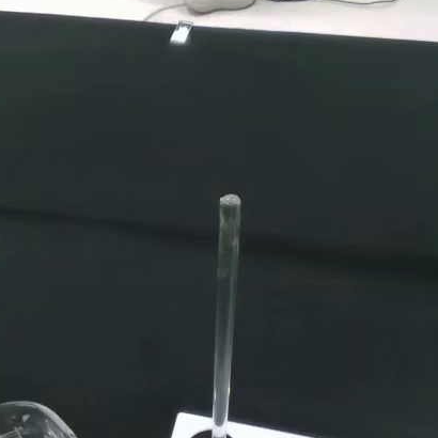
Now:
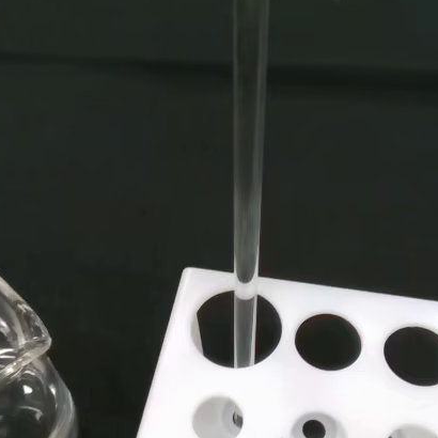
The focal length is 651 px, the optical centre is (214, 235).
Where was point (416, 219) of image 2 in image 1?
[345, 360]
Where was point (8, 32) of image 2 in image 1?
[44, 190]
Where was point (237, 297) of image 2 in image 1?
[213, 435]
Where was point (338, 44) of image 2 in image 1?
[296, 213]
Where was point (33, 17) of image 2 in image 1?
[64, 178]
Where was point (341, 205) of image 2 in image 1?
[292, 347]
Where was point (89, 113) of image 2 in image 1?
[106, 262]
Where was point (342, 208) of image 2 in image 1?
[293, 349]
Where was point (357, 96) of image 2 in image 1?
[308, 258]
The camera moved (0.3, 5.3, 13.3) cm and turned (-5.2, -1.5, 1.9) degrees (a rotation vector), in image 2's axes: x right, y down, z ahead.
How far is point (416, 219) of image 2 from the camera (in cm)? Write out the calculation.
Same point in image 1: (345, 360)
Lens distortion: small
Without the rotation = (345, 360) rotated by (5.2, 1.5, -1.9) degrees = (364, 296)
Disparity in y = 296 − 219 = 77 px
Pixels from centre = 296 − 235 = 61 px
Depth = (focal length × move down − pixels from centre × move ahead) ÷ disparity = (651 × 5.3 − 61 × 13.3) ÷ 77 = (3450.3 − 811.3) ÷ 77 = 2639 ÷ 77 = 34.3 cm
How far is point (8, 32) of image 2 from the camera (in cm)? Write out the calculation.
Same point in image 1: (44, 190)
Lens distortion: small
Without the rotation = (44, 190) rotated by (5.2, 1.5, -1.9) degrees = (58, 136)
Disparity in y = 136 − 32 = 104 px
Pixels from centre = 136 − 235 = -99 px
Depth = (focal length × move down − pixels from centre × move ahead) ÷ disparity = (651 × 5.3 − (-99) × 13.3) ÷ 104 = (3450.3 − (-1316.7)) ÷ 104 = 4767 ÷ 104 = 45.8 cm
